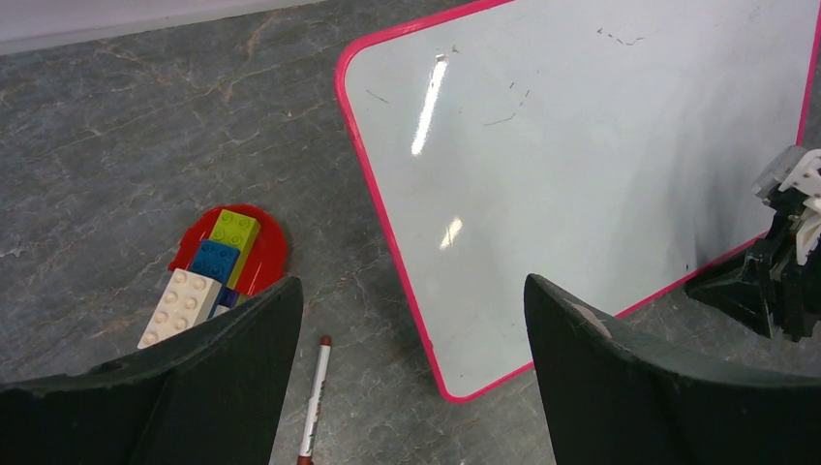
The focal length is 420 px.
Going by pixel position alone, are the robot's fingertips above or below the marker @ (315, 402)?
The robot's fingertips appear above the marker @ (315, 402) in the shot.
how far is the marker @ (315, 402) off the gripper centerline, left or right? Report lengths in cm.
That's 8.7 cm to the left.
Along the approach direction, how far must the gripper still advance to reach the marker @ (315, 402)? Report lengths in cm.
The marker @ (315, 402) is 3.8 cm ahead.
